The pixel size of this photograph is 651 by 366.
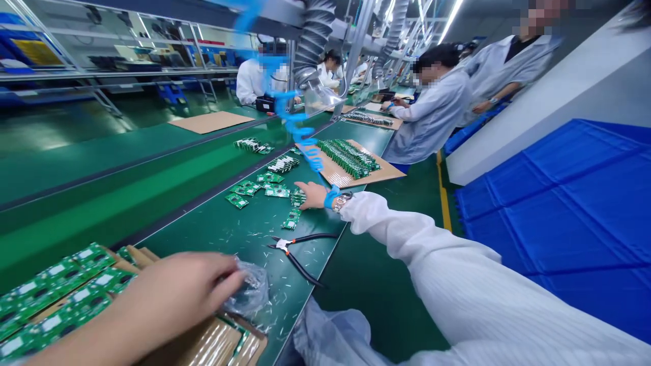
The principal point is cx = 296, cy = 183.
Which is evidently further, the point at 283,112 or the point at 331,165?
the point at 283,112

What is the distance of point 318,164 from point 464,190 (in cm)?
212.6

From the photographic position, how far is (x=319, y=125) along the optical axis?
131.8 centimetres

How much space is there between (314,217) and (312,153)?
36.9cm

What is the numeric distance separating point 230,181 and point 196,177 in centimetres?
11.0

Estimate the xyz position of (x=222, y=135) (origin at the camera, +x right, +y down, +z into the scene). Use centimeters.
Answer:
(-36.1, -31.2, 78.0)

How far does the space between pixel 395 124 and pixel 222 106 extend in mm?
4969

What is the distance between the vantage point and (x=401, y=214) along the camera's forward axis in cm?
27.5

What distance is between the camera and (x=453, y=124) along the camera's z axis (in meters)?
1.426

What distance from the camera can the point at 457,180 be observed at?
181.2 centimetres

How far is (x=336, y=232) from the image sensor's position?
391 mm

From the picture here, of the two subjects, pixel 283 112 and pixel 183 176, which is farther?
pixel 283 112

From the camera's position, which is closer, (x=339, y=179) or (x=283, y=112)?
(x=339, y=179)

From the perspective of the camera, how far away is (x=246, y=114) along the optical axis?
1.163 meters

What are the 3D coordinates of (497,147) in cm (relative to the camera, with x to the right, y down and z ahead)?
(202.5, -48.4, 162.1)

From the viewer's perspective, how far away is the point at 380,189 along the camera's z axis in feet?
5.086

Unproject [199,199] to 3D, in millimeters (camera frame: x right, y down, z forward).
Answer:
(-267, 59, 440)

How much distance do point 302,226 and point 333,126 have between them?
4.407ft

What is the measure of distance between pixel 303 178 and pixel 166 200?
1.318 ft

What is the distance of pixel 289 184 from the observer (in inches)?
19.90

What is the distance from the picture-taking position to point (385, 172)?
1.945 ft
